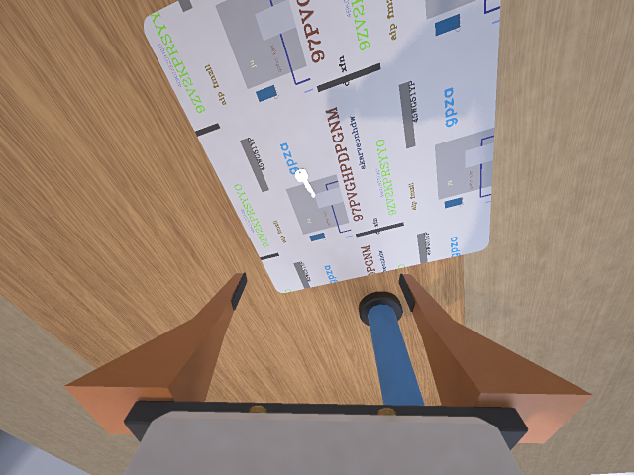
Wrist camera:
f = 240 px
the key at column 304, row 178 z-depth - 0.38 metres
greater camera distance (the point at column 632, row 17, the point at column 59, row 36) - The point at column 632, row 17
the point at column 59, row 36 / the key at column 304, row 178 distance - 0.35 metres
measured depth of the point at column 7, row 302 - 1.69 metres
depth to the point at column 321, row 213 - 0.41 metres
